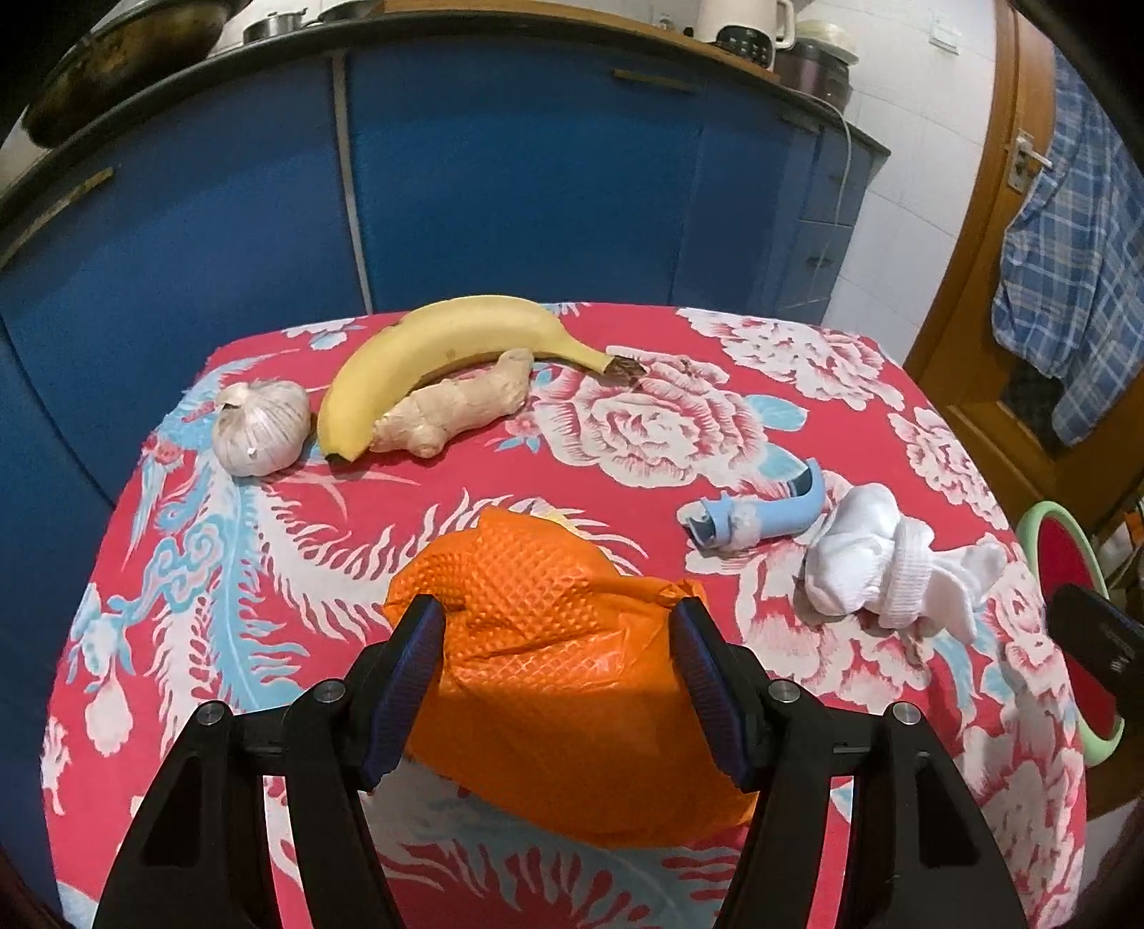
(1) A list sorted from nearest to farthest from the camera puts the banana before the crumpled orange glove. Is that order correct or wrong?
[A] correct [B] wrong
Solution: B
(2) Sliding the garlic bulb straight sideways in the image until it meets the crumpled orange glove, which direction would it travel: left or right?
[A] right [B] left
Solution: A
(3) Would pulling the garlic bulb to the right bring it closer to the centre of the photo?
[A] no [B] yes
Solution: B
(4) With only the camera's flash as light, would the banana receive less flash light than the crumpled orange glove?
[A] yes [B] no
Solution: A
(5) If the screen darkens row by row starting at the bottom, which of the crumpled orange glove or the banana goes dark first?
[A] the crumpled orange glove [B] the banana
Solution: A
